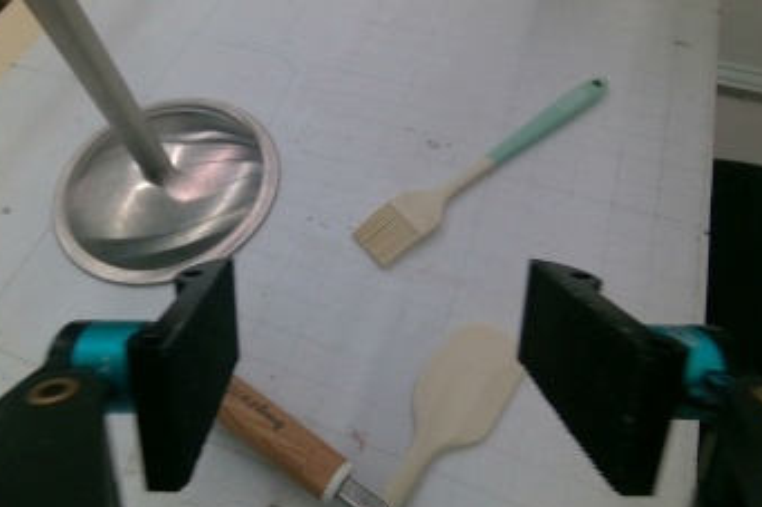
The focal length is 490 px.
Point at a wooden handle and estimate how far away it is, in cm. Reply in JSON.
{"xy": [296, 450], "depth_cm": 21.2}
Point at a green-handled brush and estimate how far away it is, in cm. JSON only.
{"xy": [401, 224], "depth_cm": 28.2}
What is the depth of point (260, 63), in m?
0.364
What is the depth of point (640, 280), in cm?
26.0
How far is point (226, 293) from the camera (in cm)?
10.0
